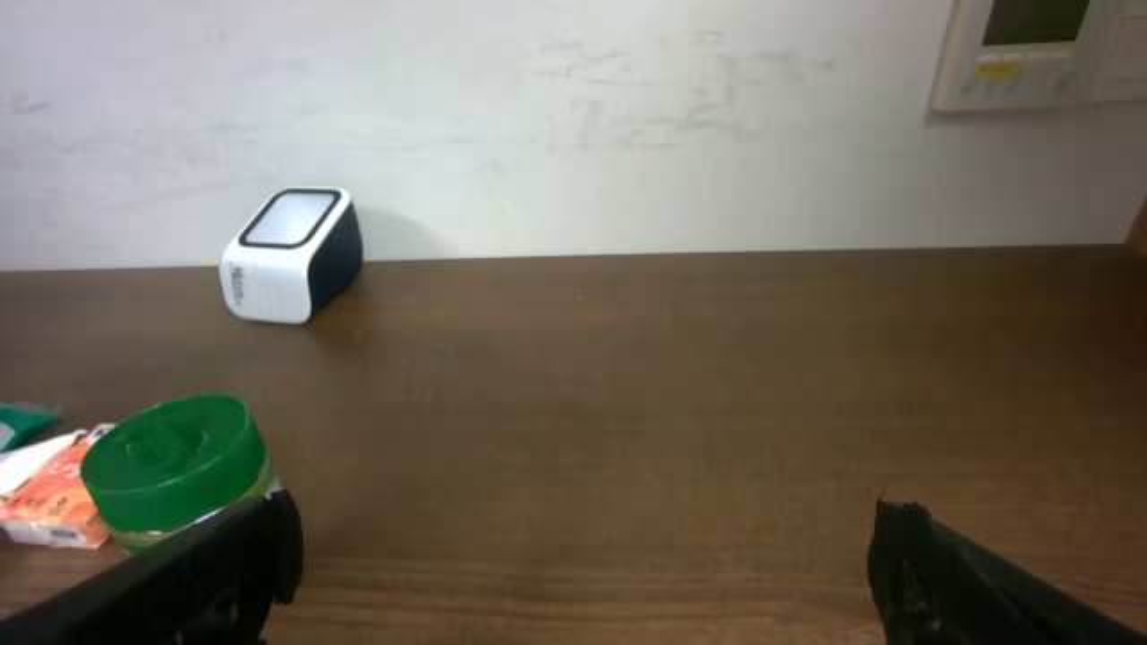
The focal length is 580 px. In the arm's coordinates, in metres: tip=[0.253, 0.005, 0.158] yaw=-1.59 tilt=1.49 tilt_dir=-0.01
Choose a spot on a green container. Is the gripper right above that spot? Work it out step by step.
Green container: at (181, 459)
Going straight down, the gripper lands: below the image
Offset right in the image ≈ -0.169 m
Offset up in the image ≈ 0.117 m
Image right, in the arm's axes = (cos(yaw), sin(yaw)) = (cos(-1.59), sin(-1.59)) = (-0.019, -1.000)
Image up, in the arm's axes = (-sin(yaw), cos(yaw)) = (1.000, -0.019)
Move = offset right × image right + offset up × image up = -0.169 × (-0.019, -1.000) + 0.117 × (1.000, -0.019) = (0.120, 0.167) m
Goal = tip + move = (0.253, 0.005) + (0.120, 0.167) = (0.373, 0.172) m
Length of the move = √(0.120² + 0.167²) = 0.206 m
Lined up (within 0.02 m)? 0.206 ≥ 0.02, so no
